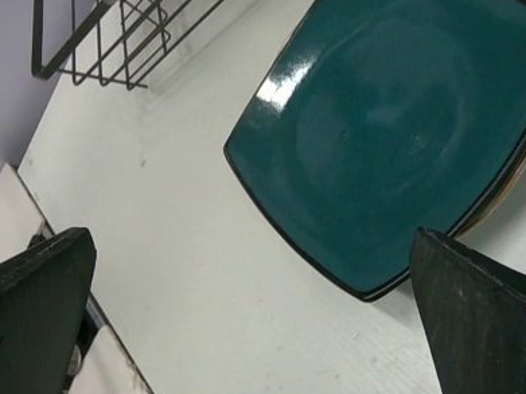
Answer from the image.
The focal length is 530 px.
**Question:** my fingertips and the rounded-square teal plate at (392, 116), less than 0.3 m apart?
**Answer:** yes

